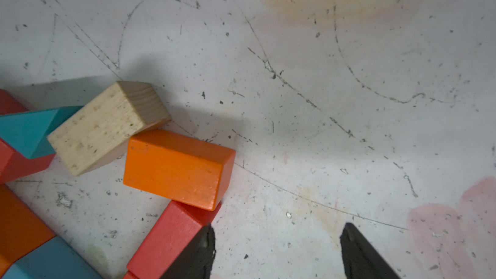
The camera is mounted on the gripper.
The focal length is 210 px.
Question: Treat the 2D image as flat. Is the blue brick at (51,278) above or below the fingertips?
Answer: The blue brick at (51,278) appears below the fingertips in the 2D image.

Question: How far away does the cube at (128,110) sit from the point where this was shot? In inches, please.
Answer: Its depth is about 4.8 inches.

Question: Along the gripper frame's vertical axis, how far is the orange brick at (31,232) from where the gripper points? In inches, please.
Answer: For the arm to point straight at the orange brick at (31,232), its up/down shift in the end effector's frame is 2.2 inches down.

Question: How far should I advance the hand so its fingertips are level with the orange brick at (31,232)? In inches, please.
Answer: Approximately 1.7 inches.

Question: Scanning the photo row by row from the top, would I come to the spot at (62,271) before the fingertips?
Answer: No.

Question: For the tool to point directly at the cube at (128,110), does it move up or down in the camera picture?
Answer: Looks like up.

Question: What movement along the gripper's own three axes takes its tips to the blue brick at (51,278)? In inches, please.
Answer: Travel 6.5 inches to the left, 3.0 inches down and 0.9 inches forward.

